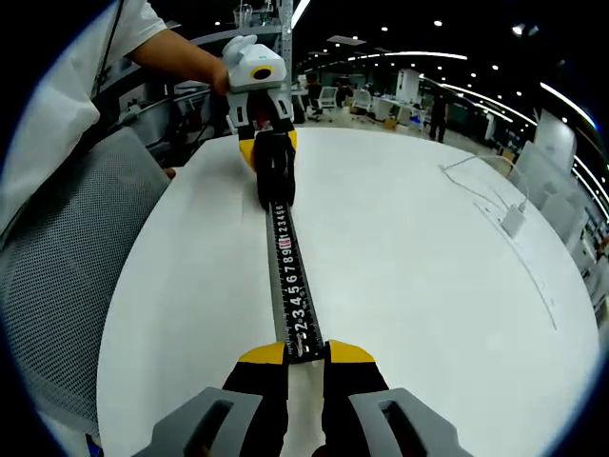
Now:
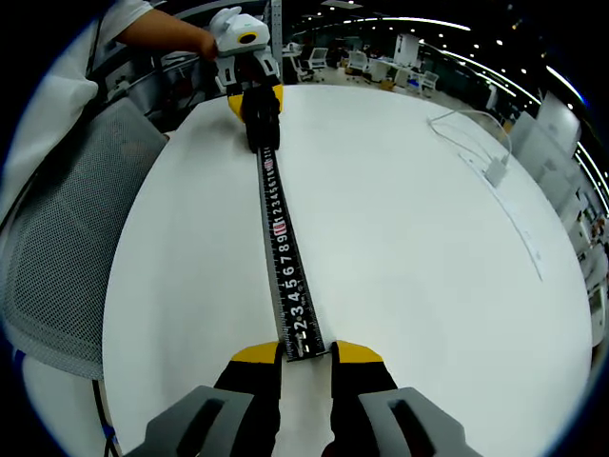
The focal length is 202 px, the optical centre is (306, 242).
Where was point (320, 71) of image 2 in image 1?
[329, 111]
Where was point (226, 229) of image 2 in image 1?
[234, 302]
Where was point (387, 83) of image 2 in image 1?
[391, 122]
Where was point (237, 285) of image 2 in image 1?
hidden
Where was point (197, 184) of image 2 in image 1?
[201, 239]
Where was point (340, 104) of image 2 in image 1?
[353, 150]
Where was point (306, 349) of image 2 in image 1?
moved
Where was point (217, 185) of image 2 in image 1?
[223, 244]
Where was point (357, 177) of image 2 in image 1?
[378, 240]
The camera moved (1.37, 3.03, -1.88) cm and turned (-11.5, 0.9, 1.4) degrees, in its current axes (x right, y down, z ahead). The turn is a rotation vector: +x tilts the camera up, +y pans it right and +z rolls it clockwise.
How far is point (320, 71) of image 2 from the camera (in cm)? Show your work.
In image 1: (329, 111)
Lens distortion: too large to triangulate
Depth ≈ 287.1 cm
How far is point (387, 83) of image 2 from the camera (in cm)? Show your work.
In image 1: (391, 122)
Lens distortion: too large to triangulate
Depth ≈ 278.2 cm
